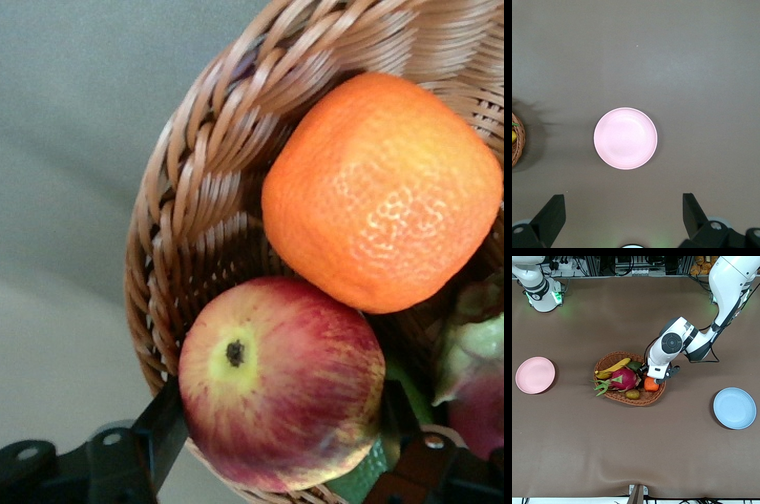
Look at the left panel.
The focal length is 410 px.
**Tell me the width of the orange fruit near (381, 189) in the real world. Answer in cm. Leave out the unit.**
7

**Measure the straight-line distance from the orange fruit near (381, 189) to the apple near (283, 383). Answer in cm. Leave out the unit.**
6

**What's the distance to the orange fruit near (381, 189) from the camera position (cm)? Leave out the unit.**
11

